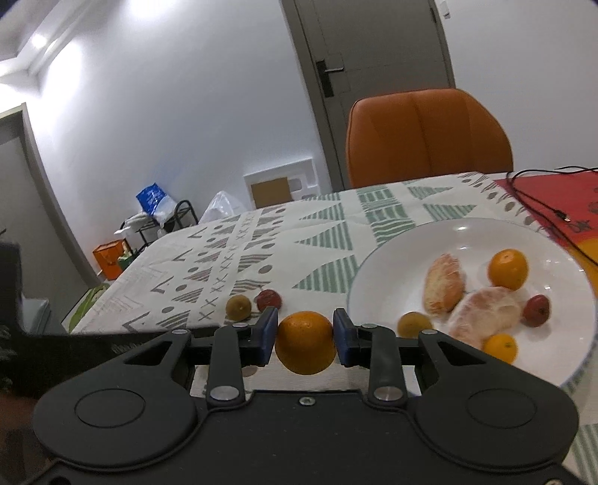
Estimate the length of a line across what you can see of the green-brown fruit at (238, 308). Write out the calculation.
Physical size ≈ 2.7 cm
Edges: (225, 308), (251, 308)
Size in the image = 251 - 225 = 26 px
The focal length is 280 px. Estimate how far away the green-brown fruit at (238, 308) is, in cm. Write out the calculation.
Distance from the camera = focal length * physical size / size in the image = 280 * 2.7 / 26 = 29.1 cm
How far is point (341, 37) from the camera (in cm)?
125.6
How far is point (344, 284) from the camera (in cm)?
27.5
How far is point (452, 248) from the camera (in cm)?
25.3
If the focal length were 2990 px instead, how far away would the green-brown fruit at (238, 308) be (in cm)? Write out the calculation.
Distance from the camera = focal length * physical size / size in the image = 2990 * 2.7 / 26 = 310.5 cm
